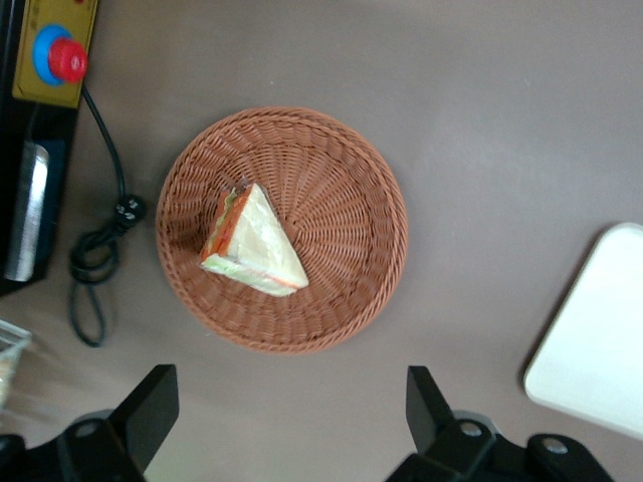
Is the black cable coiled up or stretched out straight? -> The black cable is partly coiled up in loops.
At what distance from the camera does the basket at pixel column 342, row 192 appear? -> The basket at pixel column 342, row 192 sits about 47.5 centimeters away.
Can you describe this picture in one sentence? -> A wedge-shaped sandwich sits in a round woven basket on a grey surface, with a black cable and a panel with a red button to the left, a white flat object to the right, and black gripper fingers along the bottom edge.
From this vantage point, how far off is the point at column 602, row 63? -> Roughly 45.0 centimeters from the viewpoint.
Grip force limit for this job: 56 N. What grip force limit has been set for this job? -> The grip force limit is 56 N.
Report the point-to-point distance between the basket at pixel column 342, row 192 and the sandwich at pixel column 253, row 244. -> Somewhere around 13.2 centimeters.
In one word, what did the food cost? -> Unknown
